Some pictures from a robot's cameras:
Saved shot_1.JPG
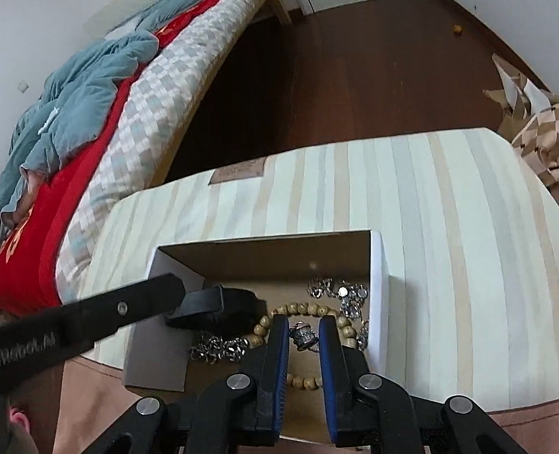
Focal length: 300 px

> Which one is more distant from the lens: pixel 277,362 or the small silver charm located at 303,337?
the small silver charm located at 303,337
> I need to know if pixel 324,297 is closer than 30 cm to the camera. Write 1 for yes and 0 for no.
1
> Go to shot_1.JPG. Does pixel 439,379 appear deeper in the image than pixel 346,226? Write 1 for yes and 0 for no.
0
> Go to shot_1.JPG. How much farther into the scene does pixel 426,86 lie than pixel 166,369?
69.9 cm
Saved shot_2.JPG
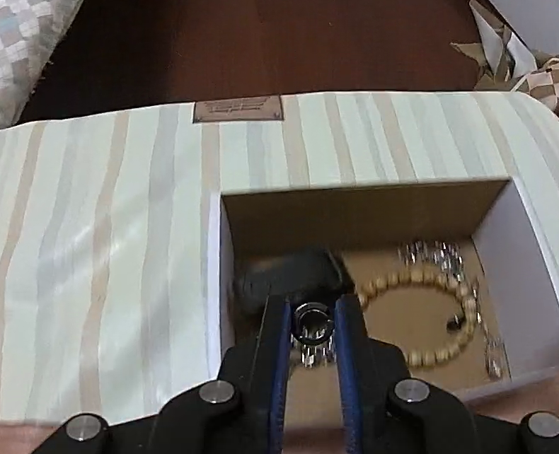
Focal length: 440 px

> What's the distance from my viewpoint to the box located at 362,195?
23.3 cm
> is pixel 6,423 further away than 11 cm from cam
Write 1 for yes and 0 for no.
1
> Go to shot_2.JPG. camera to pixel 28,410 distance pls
22.2 cm
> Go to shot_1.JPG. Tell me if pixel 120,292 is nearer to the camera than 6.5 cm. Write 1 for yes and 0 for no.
0
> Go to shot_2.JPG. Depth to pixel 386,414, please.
7.2 cm
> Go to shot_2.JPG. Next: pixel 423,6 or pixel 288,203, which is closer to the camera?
pixel 288,203
